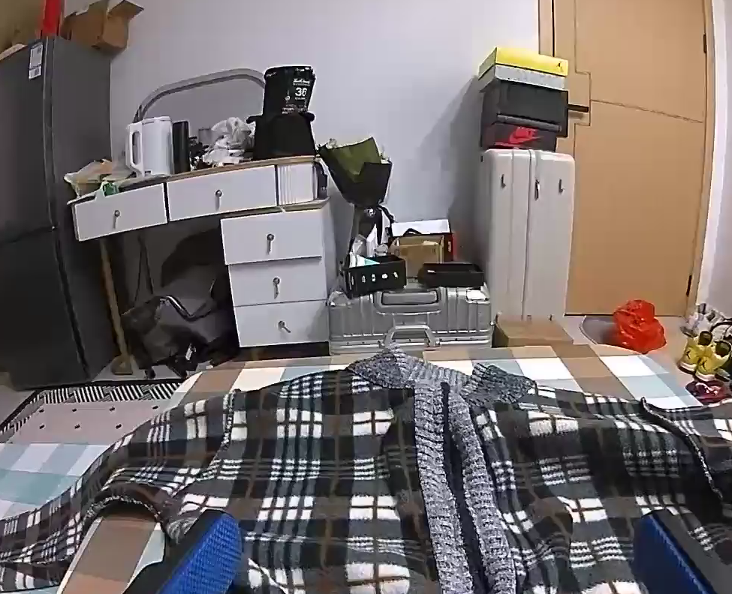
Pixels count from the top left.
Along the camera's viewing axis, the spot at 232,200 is 4.5 ft out.
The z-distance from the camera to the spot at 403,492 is 1.0 ft.
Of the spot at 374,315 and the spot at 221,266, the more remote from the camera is the spot at 221,266.
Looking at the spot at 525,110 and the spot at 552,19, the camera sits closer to the spot at 525,110.
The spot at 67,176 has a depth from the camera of 4.6 ft.
